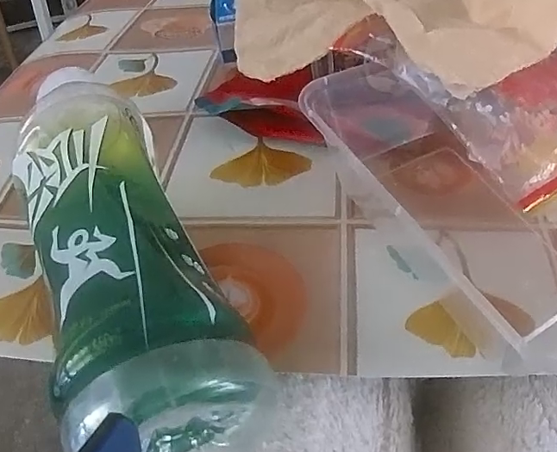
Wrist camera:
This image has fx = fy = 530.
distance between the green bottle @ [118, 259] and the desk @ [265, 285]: 8 cm.
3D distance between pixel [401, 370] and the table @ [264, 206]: 11 cm.
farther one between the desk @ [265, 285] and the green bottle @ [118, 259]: The desk.
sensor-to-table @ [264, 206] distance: 25 cm.
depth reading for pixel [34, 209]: 19 cm.
